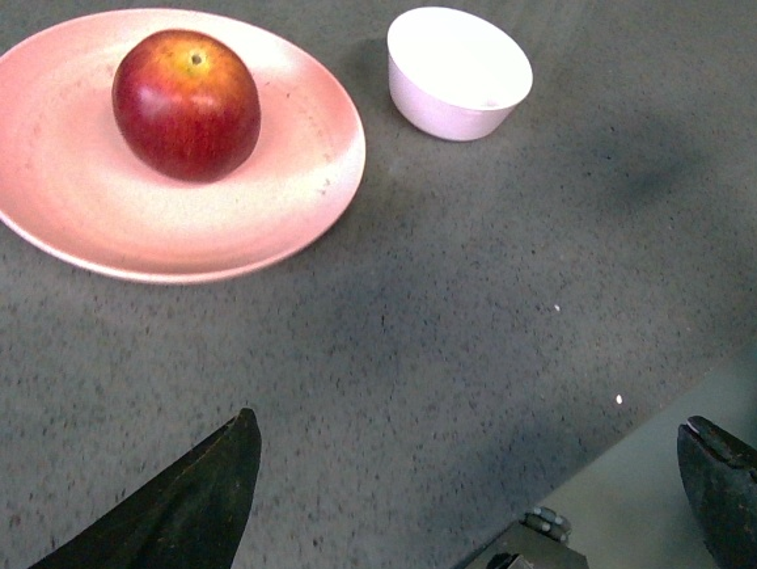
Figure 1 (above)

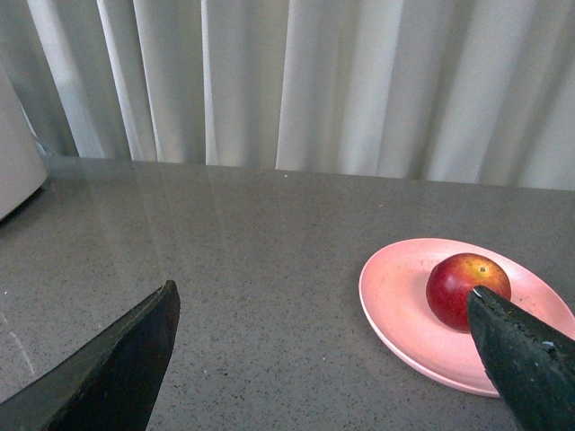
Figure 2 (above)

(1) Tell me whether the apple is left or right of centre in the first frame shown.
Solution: Left
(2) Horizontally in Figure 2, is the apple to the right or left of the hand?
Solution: Right
